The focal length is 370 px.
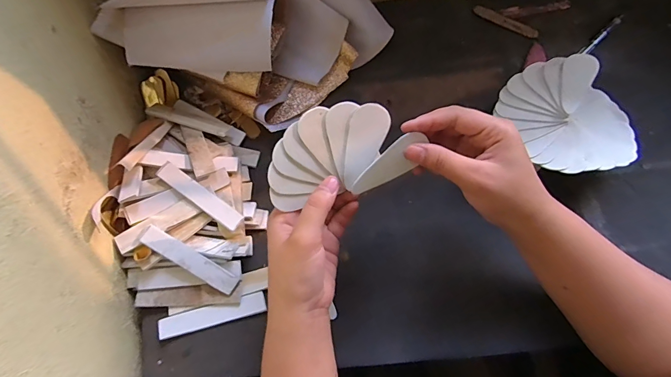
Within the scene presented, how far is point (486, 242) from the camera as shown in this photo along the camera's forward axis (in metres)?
0.367

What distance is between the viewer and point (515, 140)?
0.901 ft

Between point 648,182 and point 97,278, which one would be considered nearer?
point 97,278

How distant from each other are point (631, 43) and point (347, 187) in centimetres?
42.5

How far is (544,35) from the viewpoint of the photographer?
46.7 cm

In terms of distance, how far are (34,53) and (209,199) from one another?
0.627 ft

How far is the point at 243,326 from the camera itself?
1.216 ft

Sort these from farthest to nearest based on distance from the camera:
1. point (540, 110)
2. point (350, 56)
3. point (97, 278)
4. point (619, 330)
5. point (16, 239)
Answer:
point (350, 56)
point (540, 110)
point (97, 278)
point (619, 330)
point (16, 239)

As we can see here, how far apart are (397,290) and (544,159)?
0.197m

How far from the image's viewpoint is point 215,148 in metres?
0.420

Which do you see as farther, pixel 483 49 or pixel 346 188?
pixel 483 49

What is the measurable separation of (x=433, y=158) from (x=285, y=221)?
0.421 feet

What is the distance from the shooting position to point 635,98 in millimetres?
428

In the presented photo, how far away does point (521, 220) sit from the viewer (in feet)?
0.932

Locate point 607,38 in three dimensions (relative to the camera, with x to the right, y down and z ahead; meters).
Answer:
(0.337, -0.185, 0.455)

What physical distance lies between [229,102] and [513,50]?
0.365m

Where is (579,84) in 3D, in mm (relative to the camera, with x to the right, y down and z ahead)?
(257, -110, 387)

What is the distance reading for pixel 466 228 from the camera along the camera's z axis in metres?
0.375

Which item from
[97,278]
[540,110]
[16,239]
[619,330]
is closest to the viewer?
[16,239]

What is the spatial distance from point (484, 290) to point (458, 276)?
0.027 m

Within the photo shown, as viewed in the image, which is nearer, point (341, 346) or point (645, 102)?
point (341, 346)

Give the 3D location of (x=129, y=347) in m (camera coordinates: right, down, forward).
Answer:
(-0.211, 0.162, 0.376)

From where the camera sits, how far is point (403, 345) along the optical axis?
36.2 centimetres
